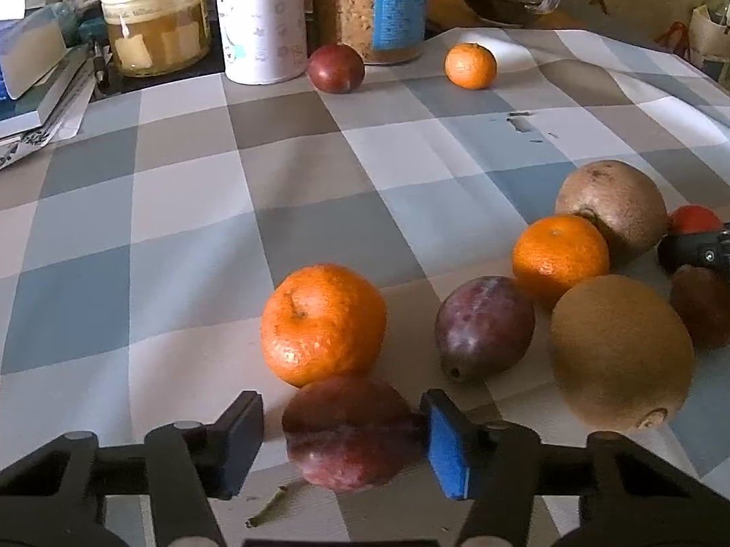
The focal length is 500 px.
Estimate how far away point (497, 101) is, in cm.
33.1
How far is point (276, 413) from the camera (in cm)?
17.0
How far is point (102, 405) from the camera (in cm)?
17.0
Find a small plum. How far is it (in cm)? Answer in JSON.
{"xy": [350, 431], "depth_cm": 12.9}
